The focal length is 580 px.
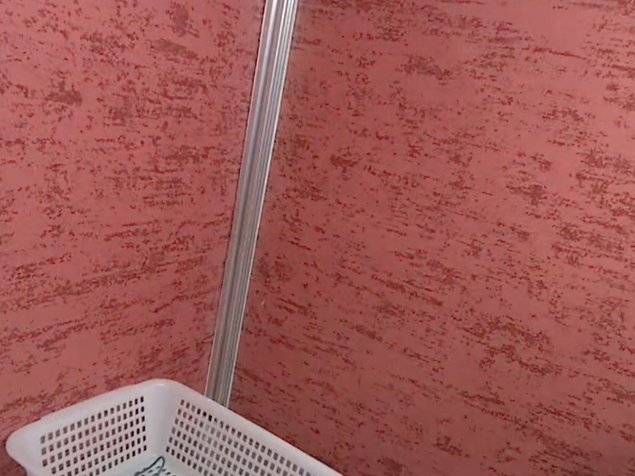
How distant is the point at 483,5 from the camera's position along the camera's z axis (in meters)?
0.791

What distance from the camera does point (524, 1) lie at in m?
0.767

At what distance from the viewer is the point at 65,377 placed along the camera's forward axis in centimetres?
71.0

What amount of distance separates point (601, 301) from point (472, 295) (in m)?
0.165

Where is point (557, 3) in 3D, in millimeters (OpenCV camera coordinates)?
(292, -260, 751)

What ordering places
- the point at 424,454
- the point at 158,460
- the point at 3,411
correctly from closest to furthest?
the point at 3,411 < the point at 158,460 < the point at 424,454

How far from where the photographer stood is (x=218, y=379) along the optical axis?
3.325 ft

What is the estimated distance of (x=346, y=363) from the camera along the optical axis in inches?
36.17

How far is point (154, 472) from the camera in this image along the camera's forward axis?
783 mm

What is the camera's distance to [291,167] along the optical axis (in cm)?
93.8

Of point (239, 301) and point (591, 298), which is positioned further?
point (239, 301)

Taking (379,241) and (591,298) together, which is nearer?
(591,298)

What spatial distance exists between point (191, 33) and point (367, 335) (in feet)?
1.518

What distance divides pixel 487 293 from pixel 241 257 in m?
0.401

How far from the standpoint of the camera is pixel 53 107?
610mm

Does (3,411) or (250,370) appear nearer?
(3,411)

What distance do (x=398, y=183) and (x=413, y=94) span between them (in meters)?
0.114

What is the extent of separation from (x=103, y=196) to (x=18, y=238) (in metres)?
0.115

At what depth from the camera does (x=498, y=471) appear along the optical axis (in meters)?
0.815

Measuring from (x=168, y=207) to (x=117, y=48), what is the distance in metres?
0.209

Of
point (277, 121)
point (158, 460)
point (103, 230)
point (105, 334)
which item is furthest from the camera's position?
point (277, 121)

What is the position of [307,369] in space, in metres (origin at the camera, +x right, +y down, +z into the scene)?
(-0.016, 0.210, 0.952)

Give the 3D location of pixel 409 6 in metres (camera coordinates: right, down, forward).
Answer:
(0.125, -0.285, 0.836)
